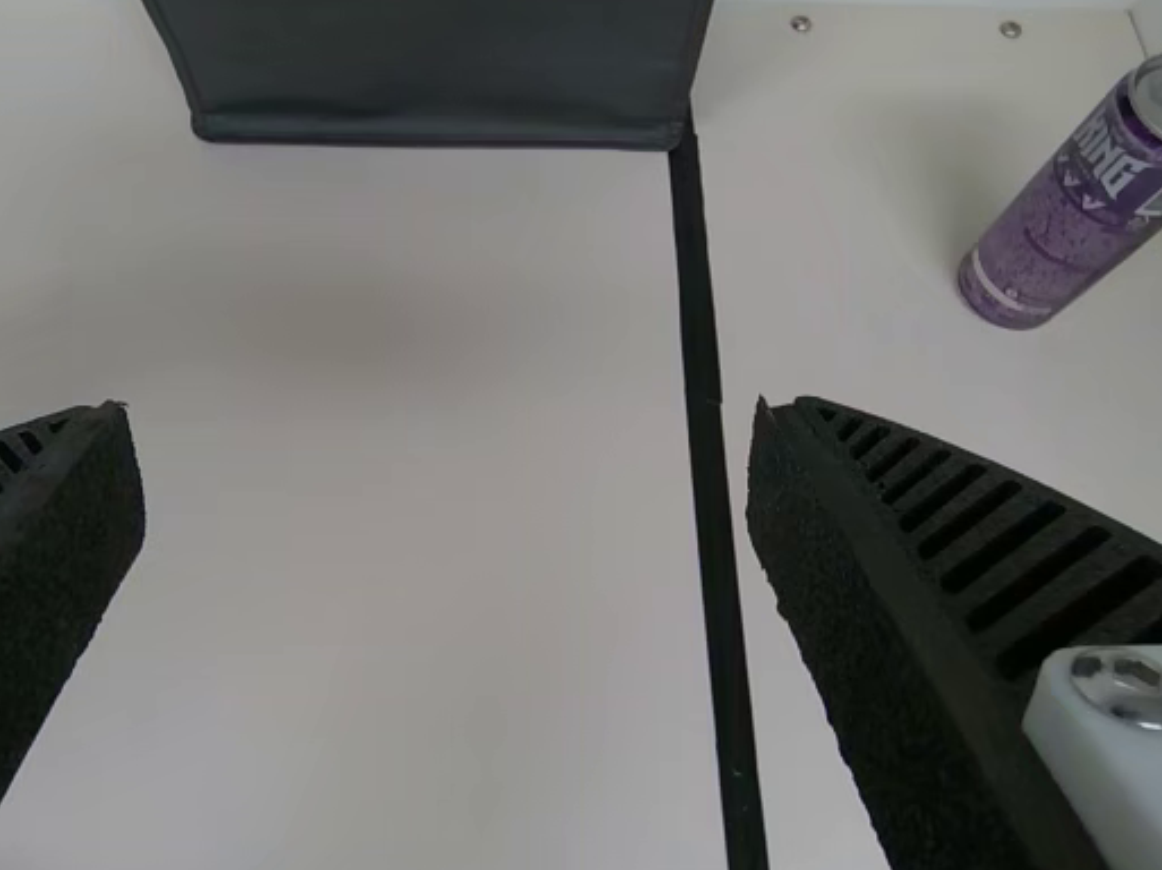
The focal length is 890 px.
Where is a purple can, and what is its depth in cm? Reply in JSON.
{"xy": [1154, 143], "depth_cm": 36.3}
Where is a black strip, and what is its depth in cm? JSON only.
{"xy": [737, 708], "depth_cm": 40.6}
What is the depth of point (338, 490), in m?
0.448
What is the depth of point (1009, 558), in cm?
8.0
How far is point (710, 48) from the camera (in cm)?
57.8
